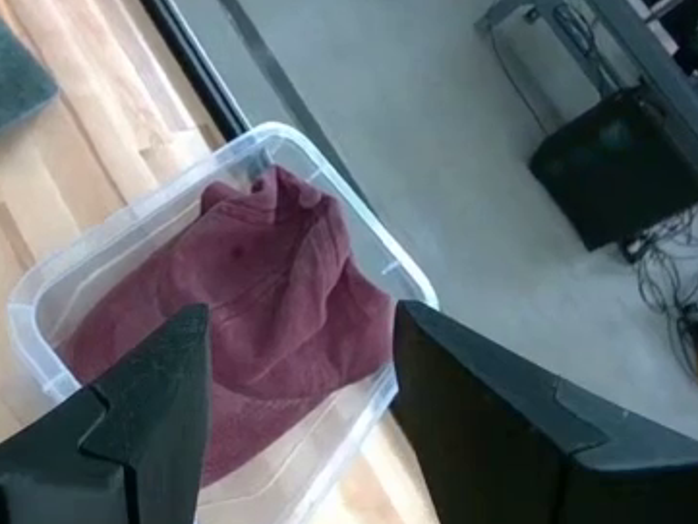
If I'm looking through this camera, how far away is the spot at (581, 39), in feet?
10.2 ft

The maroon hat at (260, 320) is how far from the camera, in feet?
1.3 ft

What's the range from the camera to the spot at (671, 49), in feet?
8.8 ft

